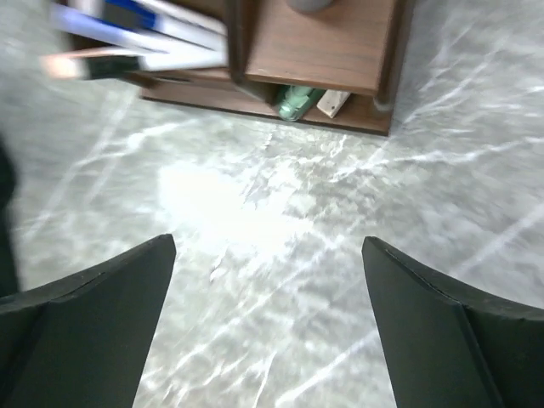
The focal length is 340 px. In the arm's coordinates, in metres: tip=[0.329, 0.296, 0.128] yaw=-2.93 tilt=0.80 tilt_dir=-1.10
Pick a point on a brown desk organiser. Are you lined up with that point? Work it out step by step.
Brown desk organiser: pixel (346, 47)
Going straight down, the gripper lands at: (312, 209)
Error right in the picture ≈ 0.031 m
Error up in the picture ≈ 0.093 m
Picture right, in the arm's axes = (cos(yaw), sin(yaw)) = (cos(-2.93), sin(-2.93)) = (-0.978, -0.210)
Picture up, in the arm's axes = (-sin(yaw), cos(yaw)) = (0.210, -0.978)
Move = error right × picture right + error up × picture up = 0.031 × (-0.978, -0.210) + 0.093 × (0.210, -0.978) = (-0.011, -0.097) m
Target = tip + move = (0.329, 0.296) + (-0.011, -0.097) = (0.318, 0.199) m
Length of the move = √((-0.011)² + (-0.097)²) = 0.098 m
Lined up (within 0.02 m)? 0.098 ≥ 0.02, so no
